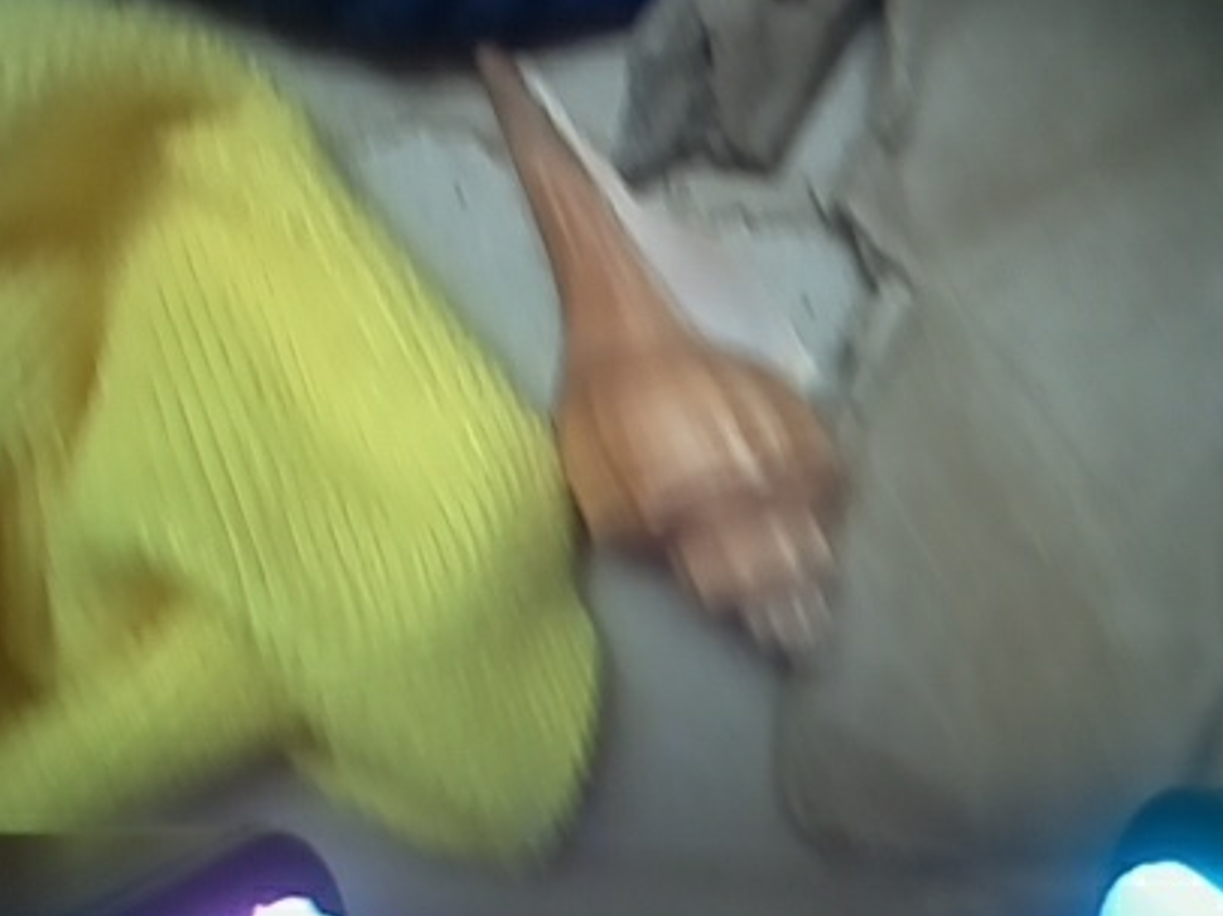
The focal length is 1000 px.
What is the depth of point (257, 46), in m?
0.12
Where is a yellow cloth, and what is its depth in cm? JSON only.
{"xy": [170, 492], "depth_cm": 8.4}
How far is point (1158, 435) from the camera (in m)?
0.13
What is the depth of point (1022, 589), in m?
0.12
